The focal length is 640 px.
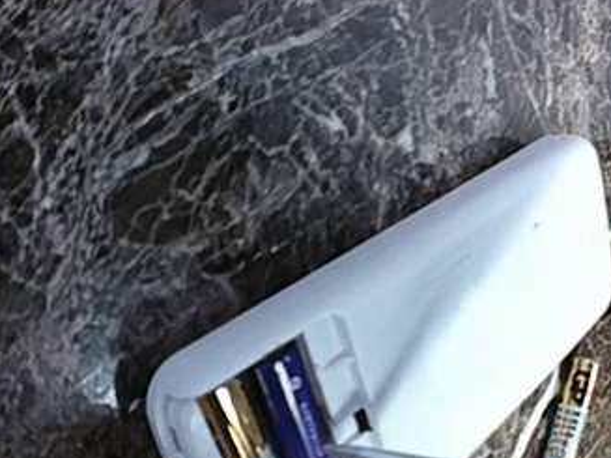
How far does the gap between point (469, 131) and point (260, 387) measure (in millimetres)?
85

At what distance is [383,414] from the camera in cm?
11.4

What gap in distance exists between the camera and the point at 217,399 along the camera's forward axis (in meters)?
0.097

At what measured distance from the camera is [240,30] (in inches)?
4.35

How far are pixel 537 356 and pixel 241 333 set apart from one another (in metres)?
0.078

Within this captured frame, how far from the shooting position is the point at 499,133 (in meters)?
0.161

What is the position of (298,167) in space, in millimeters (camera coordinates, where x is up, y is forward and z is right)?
(12, 120, -1)

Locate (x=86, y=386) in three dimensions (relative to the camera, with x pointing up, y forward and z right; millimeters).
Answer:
(-25, 96, -35)

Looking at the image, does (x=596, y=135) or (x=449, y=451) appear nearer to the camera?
(x=449, y=451)

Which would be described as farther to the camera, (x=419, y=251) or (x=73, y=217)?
(x=419, y=251)

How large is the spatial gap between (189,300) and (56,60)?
4.5 cm

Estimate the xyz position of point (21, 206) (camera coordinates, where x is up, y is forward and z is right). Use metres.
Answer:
(0.003, 0.088, -0.042)

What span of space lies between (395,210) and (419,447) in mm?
50

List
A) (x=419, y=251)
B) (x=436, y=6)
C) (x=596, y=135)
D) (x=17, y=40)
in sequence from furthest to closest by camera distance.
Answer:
(x=596, y=135)
(x=436, y=6)
(x=419, y=251)
(x=17, y=40)

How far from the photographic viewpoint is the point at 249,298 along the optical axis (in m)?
0.115

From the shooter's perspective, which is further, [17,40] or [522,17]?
[522,17]

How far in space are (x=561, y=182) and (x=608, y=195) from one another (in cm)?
7.2

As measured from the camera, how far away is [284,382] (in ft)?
0.338

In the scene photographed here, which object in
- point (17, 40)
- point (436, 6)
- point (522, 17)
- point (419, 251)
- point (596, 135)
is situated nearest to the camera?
point (17, 40)

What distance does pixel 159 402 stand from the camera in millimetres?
97

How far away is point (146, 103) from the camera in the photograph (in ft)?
0.330

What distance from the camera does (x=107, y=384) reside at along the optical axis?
0.098 m

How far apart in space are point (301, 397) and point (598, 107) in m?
0.154
